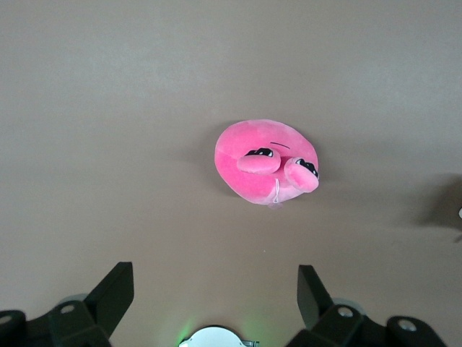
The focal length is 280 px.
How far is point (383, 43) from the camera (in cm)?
51.9
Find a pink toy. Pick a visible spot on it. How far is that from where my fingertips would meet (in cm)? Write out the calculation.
Where the fingertips would meet: at (215, 282), depth ≈ 16.4 cm
Pink toy: at (265, 159), depth ≈ 40.1 cm
Forward = object depth − fingertip depth = 40.1 − 16.4 = 23.7 cm
Right of the fingertips ≈ 5.7 cm
Down from the fingertips ≈ -8.7 cm
Straight-line distance = √(forward² + right² + down²) = √(23.7² + 5.7² + (-8.7)²) = 25.9 cm
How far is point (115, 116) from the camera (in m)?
0.575
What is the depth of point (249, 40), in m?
0.527
